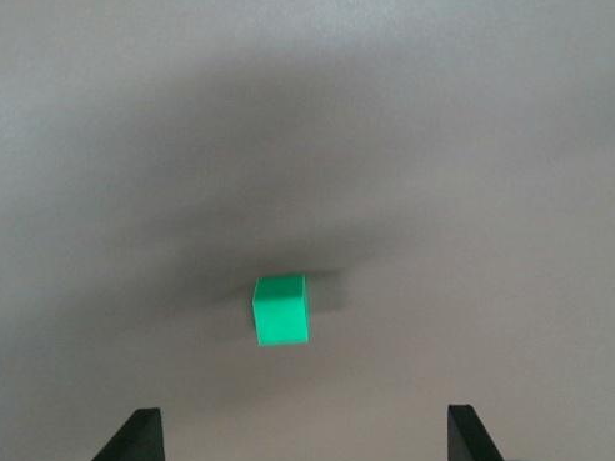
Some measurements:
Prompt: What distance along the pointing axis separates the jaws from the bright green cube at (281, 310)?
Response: 0.171 m

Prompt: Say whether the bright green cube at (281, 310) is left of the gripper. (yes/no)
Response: yes

